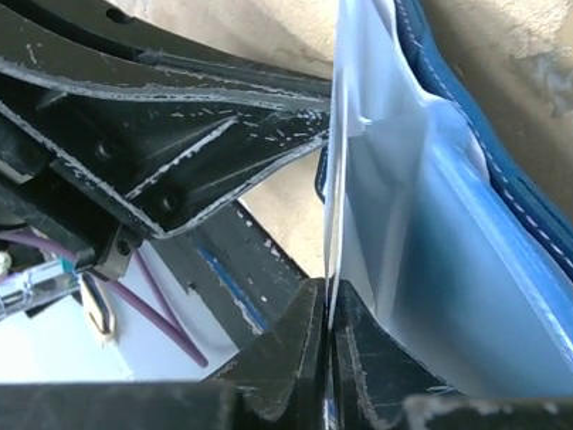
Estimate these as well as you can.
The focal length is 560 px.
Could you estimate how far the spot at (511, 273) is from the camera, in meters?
0.12 meters from the camera.
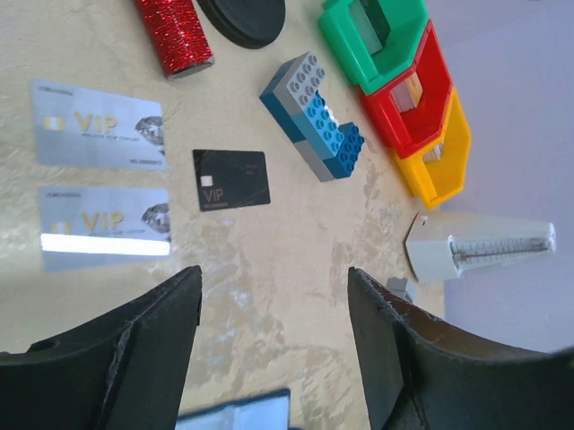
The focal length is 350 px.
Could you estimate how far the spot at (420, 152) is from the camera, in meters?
0.54 meters from the camera.
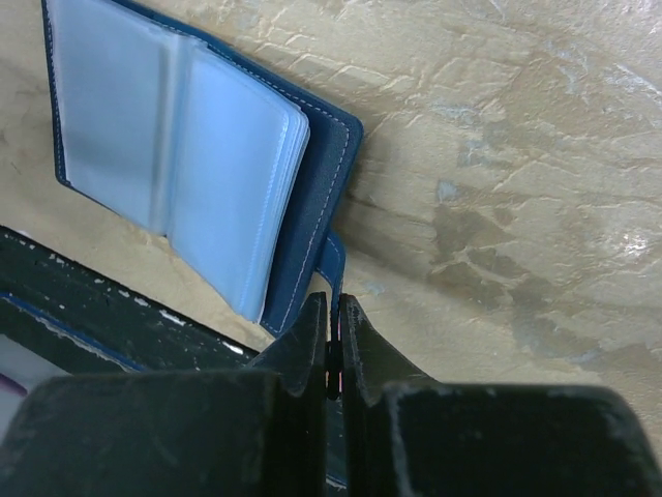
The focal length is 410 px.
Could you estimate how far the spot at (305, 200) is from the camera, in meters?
0.15 meters from the camera.
